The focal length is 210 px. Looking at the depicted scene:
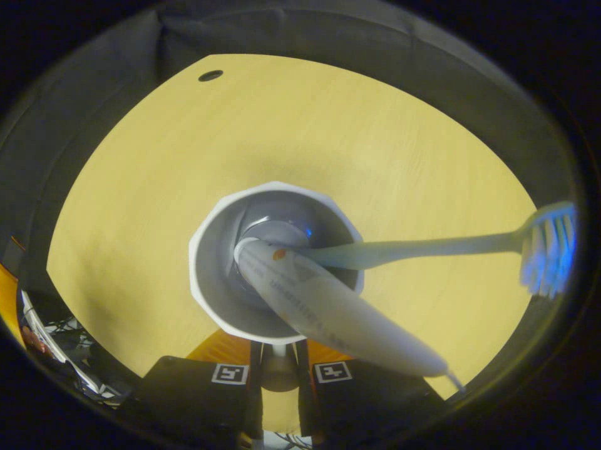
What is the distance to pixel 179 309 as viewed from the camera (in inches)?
6.67

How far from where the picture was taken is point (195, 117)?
0.226m

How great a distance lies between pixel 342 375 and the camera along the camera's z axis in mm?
60

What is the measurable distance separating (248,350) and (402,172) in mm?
239

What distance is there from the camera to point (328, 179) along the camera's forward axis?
0.670ft

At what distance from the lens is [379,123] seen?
227 mm

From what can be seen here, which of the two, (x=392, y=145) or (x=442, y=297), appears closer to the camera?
(x=442, y=297)

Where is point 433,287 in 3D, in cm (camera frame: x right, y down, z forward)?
(14.9, 7.1, 18.2)

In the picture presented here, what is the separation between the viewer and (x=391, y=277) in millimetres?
185

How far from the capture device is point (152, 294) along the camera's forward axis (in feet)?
0.559

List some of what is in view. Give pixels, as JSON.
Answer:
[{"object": "cup", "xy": [213, 294]}]

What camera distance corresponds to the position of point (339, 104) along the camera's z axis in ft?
0.764

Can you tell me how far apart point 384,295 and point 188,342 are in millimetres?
212

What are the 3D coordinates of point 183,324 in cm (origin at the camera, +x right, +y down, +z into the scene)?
(-12.1, 11.7, 16.6)

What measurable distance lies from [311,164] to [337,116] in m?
0.095

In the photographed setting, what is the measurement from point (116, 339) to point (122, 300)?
0.082 metres

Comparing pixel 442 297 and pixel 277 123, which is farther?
pixel 277 123
